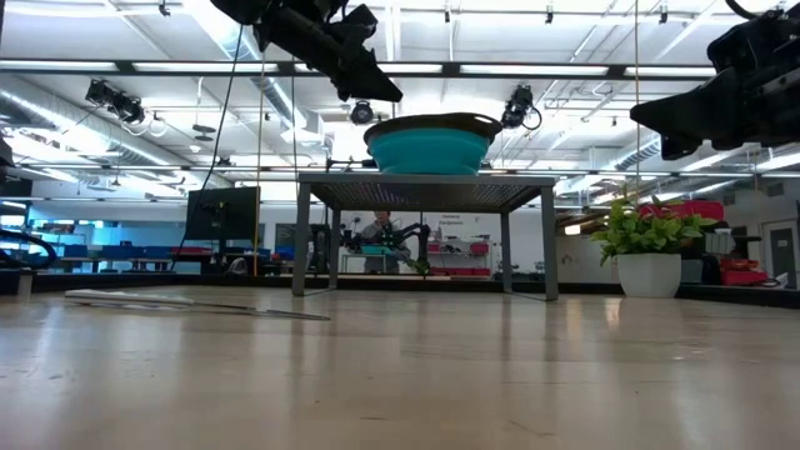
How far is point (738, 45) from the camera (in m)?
0.381
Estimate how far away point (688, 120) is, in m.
0.375
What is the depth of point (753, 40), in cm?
36.5
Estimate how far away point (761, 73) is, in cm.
35.9
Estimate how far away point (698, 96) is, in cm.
37.3
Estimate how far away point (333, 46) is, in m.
0.571
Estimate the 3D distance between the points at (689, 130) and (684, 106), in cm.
2.3
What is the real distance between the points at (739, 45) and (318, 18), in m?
0.514
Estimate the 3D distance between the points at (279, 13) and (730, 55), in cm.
52.6
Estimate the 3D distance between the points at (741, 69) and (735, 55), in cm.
1.4
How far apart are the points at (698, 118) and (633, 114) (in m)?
0.053
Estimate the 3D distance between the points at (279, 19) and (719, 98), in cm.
51.9
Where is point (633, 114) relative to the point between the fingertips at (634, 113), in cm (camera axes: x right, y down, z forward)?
-0.1, 0.1, 0.1
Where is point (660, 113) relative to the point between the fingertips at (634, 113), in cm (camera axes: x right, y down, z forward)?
1.8, 0.3, -1.1
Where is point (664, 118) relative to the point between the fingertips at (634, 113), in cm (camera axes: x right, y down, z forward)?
2.1, 0.8, -1.2
